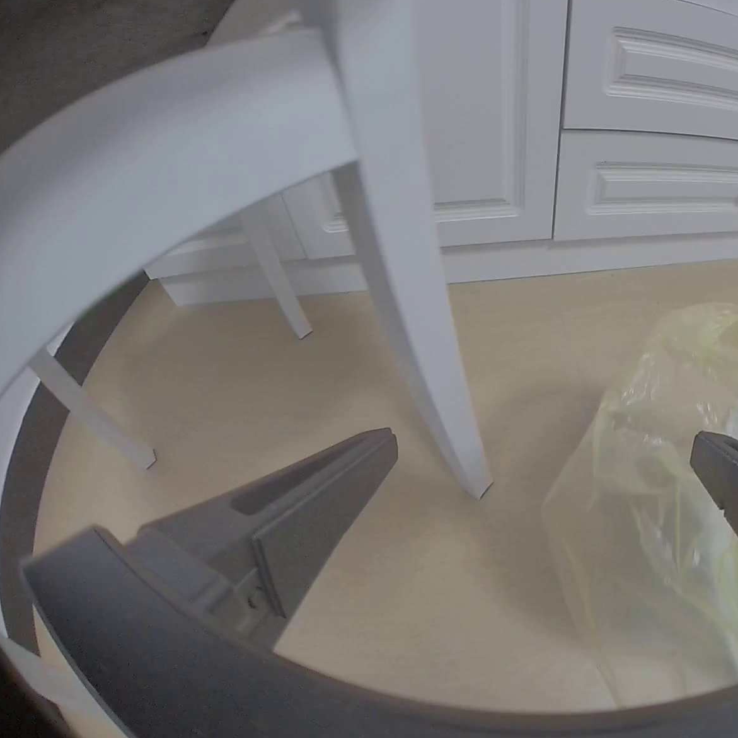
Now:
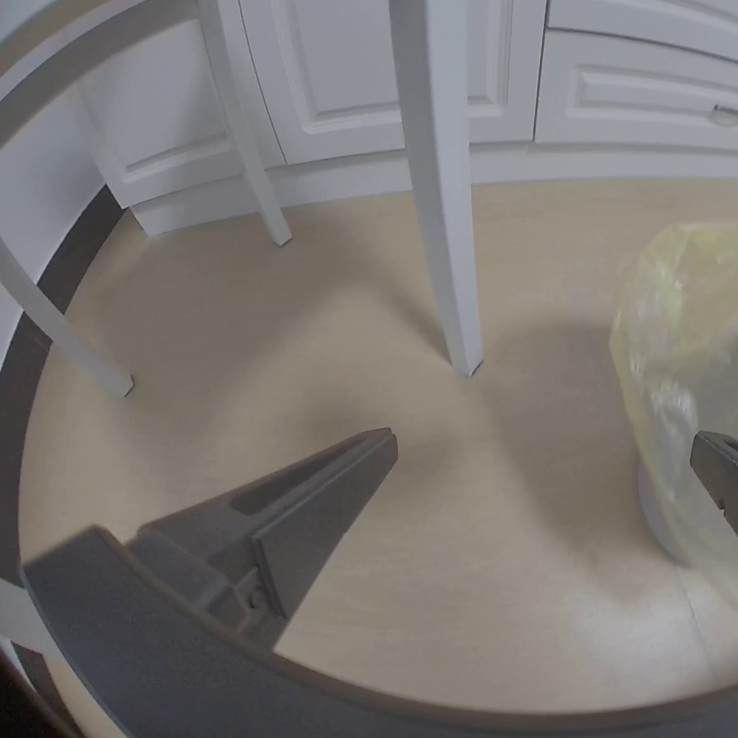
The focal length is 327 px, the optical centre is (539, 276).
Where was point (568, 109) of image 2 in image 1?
[587, 207]
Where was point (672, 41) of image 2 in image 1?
[693, 131]
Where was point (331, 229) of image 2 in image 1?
[351, 325]
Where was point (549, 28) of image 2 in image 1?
[564, 129]
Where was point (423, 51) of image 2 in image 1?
[389, 290]
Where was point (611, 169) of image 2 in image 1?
[633, 261]
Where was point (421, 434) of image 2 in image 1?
[428, 554]
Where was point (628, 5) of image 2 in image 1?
[646, 98]
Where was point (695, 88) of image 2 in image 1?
[719, 175]
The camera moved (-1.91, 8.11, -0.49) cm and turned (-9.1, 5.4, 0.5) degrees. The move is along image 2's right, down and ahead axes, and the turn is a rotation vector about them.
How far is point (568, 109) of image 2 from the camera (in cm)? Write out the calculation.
Match in image 1: (587, 207)
Lens distortion: too large to triangulate
Estimated depth ≈ 49.1 cm
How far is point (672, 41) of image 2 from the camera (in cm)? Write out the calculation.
Match in image 1: (693, 131)
Lens distortion: too large to triangulate
Estimated depth ≈ 42.4 cm
